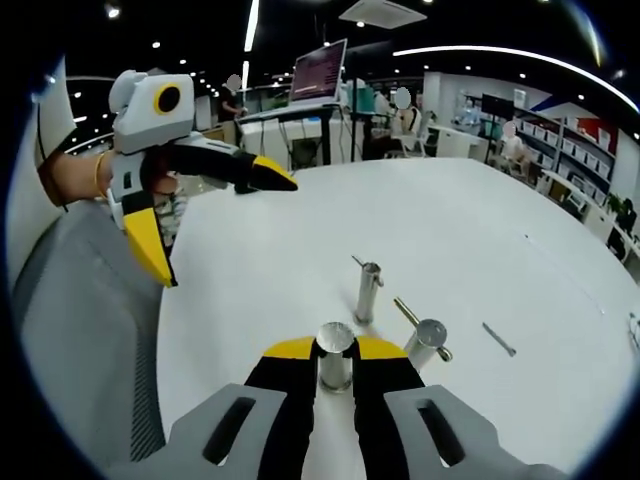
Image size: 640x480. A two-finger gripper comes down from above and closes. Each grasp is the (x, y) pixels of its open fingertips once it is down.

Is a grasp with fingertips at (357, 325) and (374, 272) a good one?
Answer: Yes

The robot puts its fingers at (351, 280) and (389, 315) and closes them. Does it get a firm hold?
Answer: Yes

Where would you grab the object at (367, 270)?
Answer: [[351, 291], [386, 303]]

